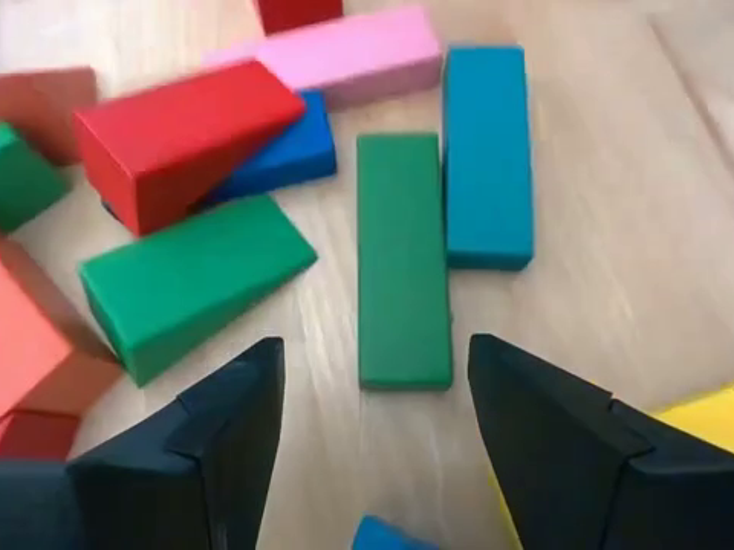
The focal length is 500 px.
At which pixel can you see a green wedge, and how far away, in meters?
(198, 283), 0.131 meters

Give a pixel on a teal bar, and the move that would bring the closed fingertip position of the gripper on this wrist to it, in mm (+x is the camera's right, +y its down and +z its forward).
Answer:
(485,153), offset (32, -56, 39)

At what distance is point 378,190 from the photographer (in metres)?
0.14

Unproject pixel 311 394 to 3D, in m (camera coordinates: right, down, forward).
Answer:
(-0.016, 0.033, 0.137)

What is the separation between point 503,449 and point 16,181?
0.496ft

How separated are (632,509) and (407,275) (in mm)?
83

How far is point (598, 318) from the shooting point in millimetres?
145

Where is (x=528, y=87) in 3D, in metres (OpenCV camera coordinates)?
(0.055, -0.064, 0.173)

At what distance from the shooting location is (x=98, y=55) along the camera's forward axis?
179mm

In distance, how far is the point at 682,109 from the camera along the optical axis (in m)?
0.17

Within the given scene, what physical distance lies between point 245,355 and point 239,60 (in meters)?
0.11

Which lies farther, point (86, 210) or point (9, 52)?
point (9, 52)

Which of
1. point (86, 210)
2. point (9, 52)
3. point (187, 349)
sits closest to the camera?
point (187, 349)

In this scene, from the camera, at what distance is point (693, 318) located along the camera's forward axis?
14.5 centimetres

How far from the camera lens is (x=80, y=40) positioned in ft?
0.60

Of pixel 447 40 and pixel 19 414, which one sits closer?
pixel 19 414

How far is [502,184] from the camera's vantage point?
0.15m

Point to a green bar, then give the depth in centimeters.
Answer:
[402, 252], 13.6 centimeters

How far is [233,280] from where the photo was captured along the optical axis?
13.6 centimetres
